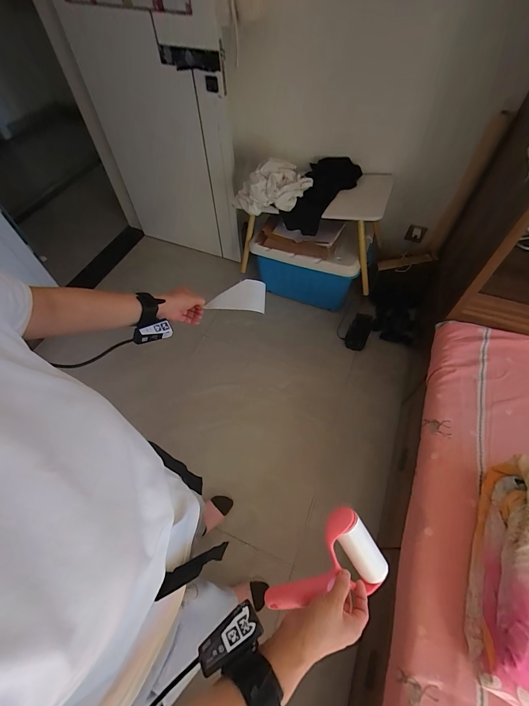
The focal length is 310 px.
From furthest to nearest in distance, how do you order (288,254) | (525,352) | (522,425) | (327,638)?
(288,254) > (525,352) > (522,425) > (327,638)

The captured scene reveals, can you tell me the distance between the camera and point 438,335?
3.775 ft

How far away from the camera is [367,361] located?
63.56 inches

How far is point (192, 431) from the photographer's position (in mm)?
1493

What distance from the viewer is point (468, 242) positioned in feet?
4.404

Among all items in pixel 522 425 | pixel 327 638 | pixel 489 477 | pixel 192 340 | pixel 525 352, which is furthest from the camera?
pixel 192 340

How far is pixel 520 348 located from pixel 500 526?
0.623 metres

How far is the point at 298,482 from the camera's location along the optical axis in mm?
1300

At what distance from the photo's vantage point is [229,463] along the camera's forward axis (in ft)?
4.565

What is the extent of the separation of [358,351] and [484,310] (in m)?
0.623

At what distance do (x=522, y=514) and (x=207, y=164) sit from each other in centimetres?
184.9

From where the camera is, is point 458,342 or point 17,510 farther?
point 458,342

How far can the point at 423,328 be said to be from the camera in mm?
1684

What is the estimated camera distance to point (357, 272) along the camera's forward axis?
143.5 centimetres

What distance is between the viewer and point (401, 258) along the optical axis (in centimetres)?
162.1

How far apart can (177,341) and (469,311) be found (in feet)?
4.429

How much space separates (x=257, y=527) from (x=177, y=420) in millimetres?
625

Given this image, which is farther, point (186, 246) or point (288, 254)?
point (186, 246)

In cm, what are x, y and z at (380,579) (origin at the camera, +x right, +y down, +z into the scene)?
(16.6, 32.4, 44.4)

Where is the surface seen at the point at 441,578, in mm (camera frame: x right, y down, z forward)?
(431, 550, 757)

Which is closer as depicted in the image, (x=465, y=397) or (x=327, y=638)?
(x=327, y=638)

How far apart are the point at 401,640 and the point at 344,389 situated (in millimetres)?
977

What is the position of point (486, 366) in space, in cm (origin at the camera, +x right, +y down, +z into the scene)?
(75.7, 4.5, 106.0)
